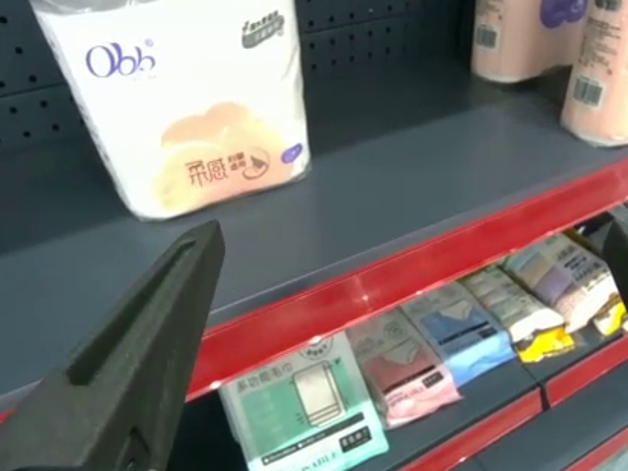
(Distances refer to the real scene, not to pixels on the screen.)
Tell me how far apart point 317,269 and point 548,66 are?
1.269ft

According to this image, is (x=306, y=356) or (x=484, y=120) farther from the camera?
(x=306, y=356)

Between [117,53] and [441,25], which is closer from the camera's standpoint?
[117,53]

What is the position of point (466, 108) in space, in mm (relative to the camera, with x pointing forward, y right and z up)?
(526, 163, 136)

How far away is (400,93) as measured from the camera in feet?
1.86

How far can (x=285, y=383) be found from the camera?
665 mm

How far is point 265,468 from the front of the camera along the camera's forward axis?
2.080 feet

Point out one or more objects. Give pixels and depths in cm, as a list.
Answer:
- white roll pack (175,88): 37.0 cm
- lower-shelf packets (417,348): 74.5 cm

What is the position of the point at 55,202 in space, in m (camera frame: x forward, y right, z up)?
(0.480, -0.228, 0.028)

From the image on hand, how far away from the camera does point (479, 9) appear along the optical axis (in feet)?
1.78

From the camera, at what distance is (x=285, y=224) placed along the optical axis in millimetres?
406

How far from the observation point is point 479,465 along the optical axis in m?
1.00

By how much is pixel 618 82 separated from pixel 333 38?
12.43 inches

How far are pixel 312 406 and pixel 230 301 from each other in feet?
1.19

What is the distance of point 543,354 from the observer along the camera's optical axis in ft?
2.47

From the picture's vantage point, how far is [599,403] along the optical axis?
3.501 ft

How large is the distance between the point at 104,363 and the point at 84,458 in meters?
0.02

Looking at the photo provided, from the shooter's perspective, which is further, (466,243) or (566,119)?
(566,119)
